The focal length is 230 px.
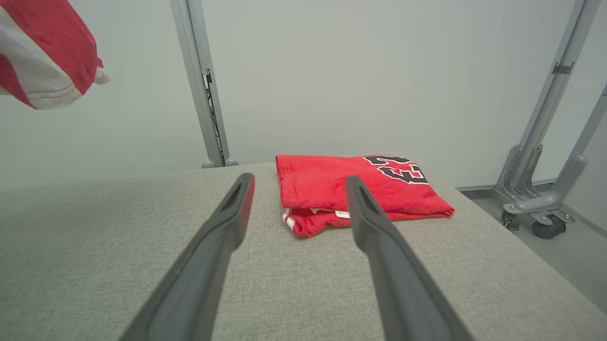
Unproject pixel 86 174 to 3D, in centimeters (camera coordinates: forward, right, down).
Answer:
(68.4, -65.5, 2.5)

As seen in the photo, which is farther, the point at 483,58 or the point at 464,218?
the point at 483,58

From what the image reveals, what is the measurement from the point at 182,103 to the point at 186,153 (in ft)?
0.50

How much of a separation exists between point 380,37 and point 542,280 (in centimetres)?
60.4

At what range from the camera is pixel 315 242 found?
0.25 metres

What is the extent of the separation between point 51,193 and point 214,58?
435mm

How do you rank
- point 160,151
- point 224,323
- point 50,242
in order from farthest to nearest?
point 160,151 → point 50,242 → point 224,323

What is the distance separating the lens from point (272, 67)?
2.012ft

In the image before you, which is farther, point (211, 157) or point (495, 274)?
point (211, 157)

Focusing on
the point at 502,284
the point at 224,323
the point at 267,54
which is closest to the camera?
the point at 224,323

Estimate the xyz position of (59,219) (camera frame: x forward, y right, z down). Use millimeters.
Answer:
(294, -323, 70)

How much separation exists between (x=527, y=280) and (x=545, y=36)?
0.84 metres

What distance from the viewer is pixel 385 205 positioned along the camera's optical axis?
0.28 meters

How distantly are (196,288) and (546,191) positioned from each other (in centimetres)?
119.4

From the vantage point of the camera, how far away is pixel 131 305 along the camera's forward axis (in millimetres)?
190

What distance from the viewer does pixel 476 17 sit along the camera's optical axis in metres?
0.61

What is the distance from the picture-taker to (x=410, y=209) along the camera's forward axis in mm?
281

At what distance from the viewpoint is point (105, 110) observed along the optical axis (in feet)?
2.00

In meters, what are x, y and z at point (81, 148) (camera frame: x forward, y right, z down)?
(0.647, -0.636, -0.052)

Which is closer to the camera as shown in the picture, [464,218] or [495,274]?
[495,274]

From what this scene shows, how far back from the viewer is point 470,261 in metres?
0.23

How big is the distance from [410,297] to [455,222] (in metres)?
0.27

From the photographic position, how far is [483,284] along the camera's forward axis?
8.20 inches
